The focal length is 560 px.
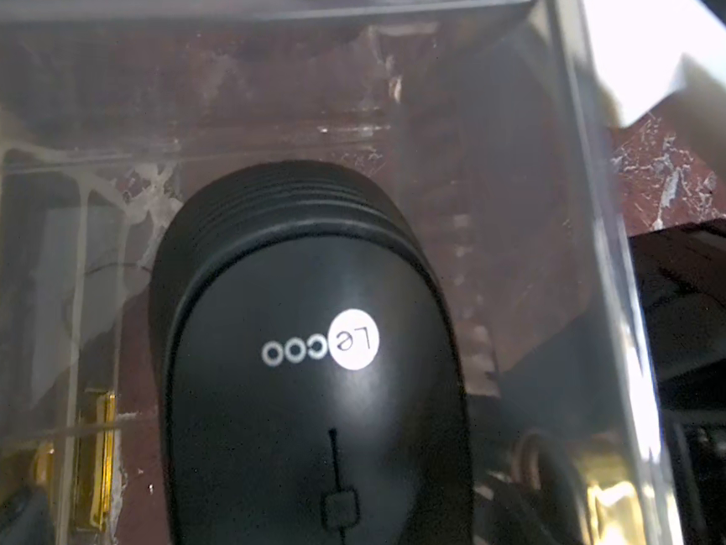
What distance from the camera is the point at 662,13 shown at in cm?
10.6

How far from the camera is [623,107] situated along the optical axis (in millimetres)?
114

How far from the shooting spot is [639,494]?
10.8 cm

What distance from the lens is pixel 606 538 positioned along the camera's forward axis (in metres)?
0.11

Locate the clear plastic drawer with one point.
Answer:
(125, 7)

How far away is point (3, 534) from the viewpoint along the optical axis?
7.8 centimetres

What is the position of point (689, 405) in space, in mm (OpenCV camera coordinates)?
(61, 22, 125)

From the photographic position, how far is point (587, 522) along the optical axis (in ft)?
0.35

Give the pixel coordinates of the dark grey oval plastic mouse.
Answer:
(315, 387)

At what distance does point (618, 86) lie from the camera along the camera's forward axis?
0.11 meters

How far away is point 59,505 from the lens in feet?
0.86

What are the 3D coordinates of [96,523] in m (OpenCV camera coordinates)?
(-0.127, 0.110, 0.267)
